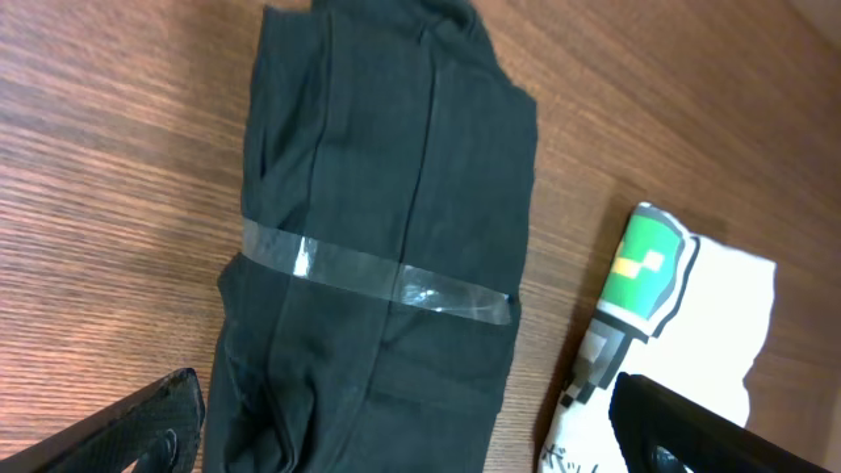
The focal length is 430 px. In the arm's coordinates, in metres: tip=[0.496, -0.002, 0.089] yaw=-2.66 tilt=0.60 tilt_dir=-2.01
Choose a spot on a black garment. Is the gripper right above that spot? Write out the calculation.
Black garment: at (358, 388)
Where the gripper would land: (351, 337)
Gap right in the image ≈ 0.001 m
Gap up in the image ≈ -0.015 m
Image right, in the arm's axes = (cos(yaw), sin(yaw)) = (cos(-2.66), sin(-2.66)) = (-0.886, -0.463)
Image up, in the arm's axes = (-sin(yaw), cos(yaw)) = (0.463, -0.886)
Move = gap right * image right + gap up * image up = 0.001 * (-0.886, -0.463) + (-0.015) * (0.463, -0.886) = (-0.008, 0.013) m
New position = tip + move = (0.496, -0.002) + (-0.008, 0.013) = (0.488, 0.011) m
Distance to move = sqrt((-0.008)^2 + 0.013^2) = 0.015 m
Lined up (within 0.02 m)? 0.015 < 0.02, so yes
